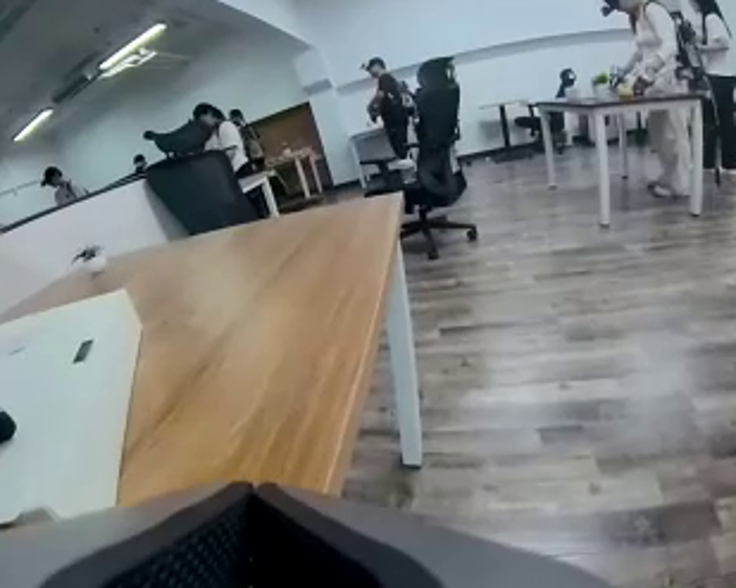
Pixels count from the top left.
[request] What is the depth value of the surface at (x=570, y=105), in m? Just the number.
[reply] 2.20
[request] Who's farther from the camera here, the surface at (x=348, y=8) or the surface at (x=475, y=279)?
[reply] surface at (x=348, y=8)
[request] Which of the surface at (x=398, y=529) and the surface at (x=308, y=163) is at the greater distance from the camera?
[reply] surface at (x=308, y=163)
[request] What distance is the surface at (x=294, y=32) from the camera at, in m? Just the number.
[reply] 3.63
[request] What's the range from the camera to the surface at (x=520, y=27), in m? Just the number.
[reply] 3.99
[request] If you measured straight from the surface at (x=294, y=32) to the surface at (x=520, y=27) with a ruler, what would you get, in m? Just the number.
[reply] 2.79
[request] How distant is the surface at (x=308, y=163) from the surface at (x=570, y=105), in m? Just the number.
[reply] 3.56
